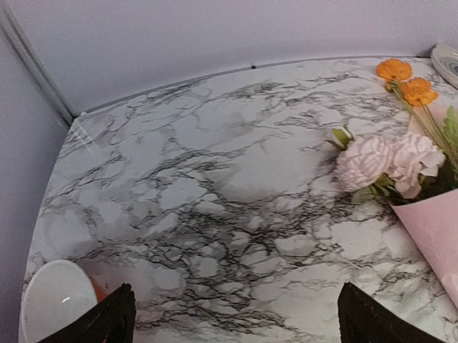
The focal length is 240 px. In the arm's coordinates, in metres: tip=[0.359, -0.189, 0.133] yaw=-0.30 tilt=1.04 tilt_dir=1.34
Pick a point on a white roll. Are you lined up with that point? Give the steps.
White roll: at (56, 308)
Where the gripper would land if lowered vertically: (255, 313)
Offset right in the image ≈ -0.207 m
Offset up in the image ≈ -0.018 m (measured parallel to the ground, though from here the point appears above the landing spot)
Image right, in the arm's axes = (cos(yaw), sin(yaw)) = (cos(-0.30), sin(-0.30)) = (0.955, -0.296)
Image up, in the arm's axes = (-sin(yaw), cos(yaw)) = (0.296, 0.955)
Move = offset right × image right + offset up × image up = -0.207 × (0.955, -0.296) + (-0.018) × (0.296, 0.955) = (-0.203, 0.044) m
Goal = tip + move = (0.359, -0.189) + (-0.203, 0.044) = (0.156, -0.145) m
Distance to move = √((-0.203)² + 0.044²) = 0.208 m
Lined up (within 0.02 m)? 0.208 ≥ 0.02, so no
